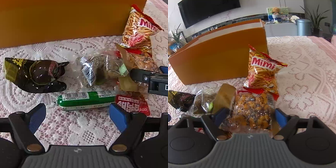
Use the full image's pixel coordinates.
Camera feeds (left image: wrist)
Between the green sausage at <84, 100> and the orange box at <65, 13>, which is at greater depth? The orange box is the more distant one.
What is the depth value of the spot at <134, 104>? Maybe 0.197m.
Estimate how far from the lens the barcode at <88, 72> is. Roughly 0.193m.
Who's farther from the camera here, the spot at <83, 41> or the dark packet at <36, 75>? The spot at <83, 41> sits farther back.
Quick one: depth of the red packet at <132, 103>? The camera is 0.196m from the red packet at <132, 103>.
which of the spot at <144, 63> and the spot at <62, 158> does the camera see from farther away The spot at <144, 63>.
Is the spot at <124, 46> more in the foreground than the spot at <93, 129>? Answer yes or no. No.
